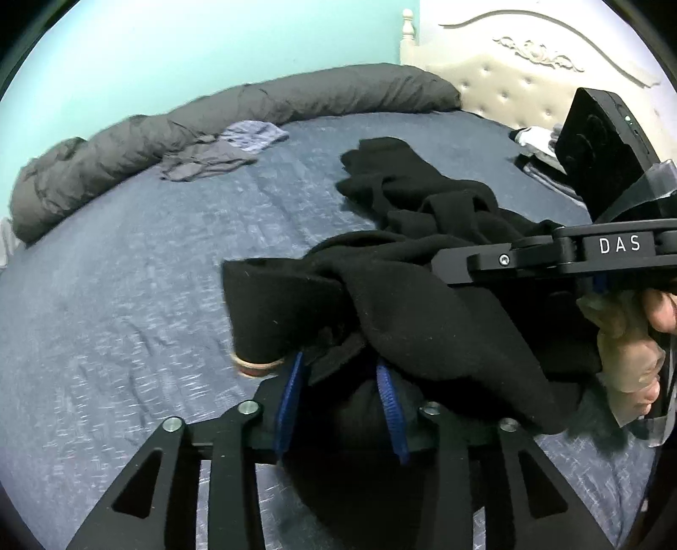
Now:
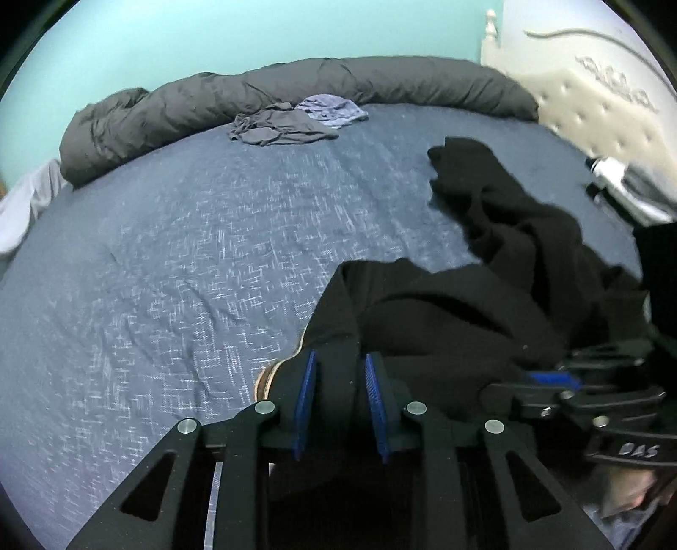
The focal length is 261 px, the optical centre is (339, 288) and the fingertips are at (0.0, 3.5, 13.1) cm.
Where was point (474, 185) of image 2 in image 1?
[377, 177]
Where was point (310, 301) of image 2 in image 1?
[226, 316]
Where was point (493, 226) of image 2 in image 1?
[392, 212]
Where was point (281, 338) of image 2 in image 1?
[205, 354]
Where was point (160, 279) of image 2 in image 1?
[104, 319]
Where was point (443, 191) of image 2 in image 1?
[348, 190]
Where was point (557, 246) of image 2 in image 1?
[454, 215]
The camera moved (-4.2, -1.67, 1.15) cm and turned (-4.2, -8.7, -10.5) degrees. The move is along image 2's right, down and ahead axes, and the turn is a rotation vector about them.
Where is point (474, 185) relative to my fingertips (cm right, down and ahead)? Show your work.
Same point in image 1: (377, 177)
Lens distortion: too large to triangulate
Depth ≈ 23.1 cm
Right of the camera ≈ 14.2 cm
Down from the camera ≈ -10.8 cm
Offset = (right, down, depth) - fingertips = (14.2, -10.8, 23.1) - (0.0, 3.5, 13.1) = (14.2, -14.3, 10.0) cm
Is that point where the fingertips would close? no
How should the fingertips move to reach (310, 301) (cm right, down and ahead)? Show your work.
Same point in image 1: (226, 316)
Lens distortion: too large to triangulate
Depth ≈ 21.3 cm
Right of the camera = (x - centre x) · depth / focal length = (310 - 339) · 21.3 / 261 = -2.4 cm
Down from the camera = (y - centre y) · depth / focal length = (301 - 288) · 21.3 / 261 = 1.1 cm
Offset = (right, down, depth) - fingertips = (-2.4, 1.1, 21.3) - (0.0, 3.5, 13.1) = (-2.4, -2.4, 8.2) cm
Is that point where the fingertips would close? no
